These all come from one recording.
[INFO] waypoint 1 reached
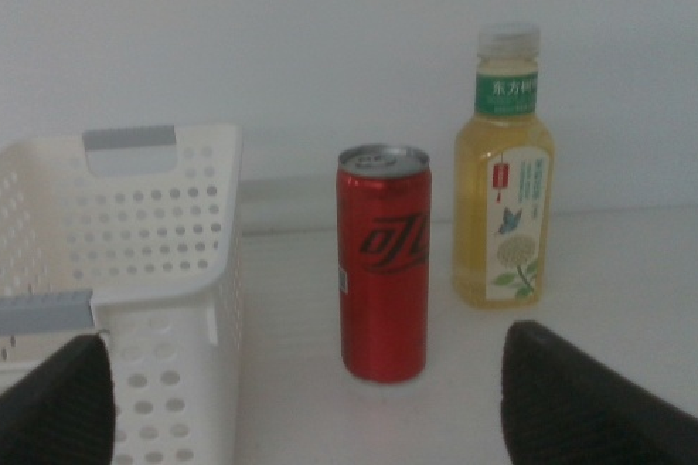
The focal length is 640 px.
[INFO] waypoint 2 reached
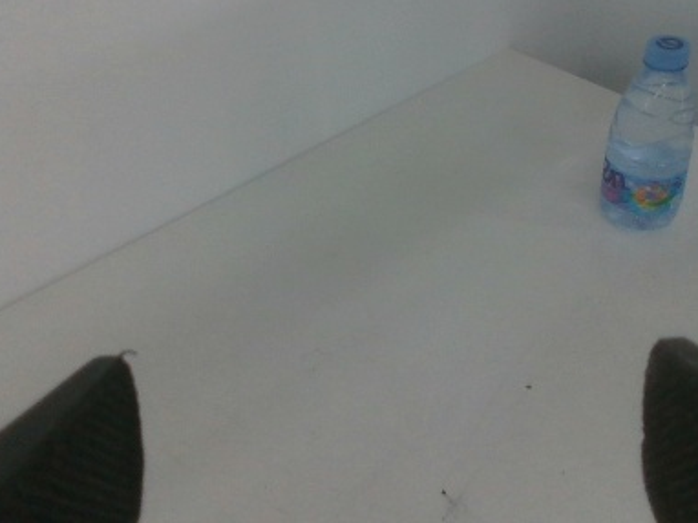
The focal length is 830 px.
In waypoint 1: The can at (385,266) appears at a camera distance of 38.0 centimetres.
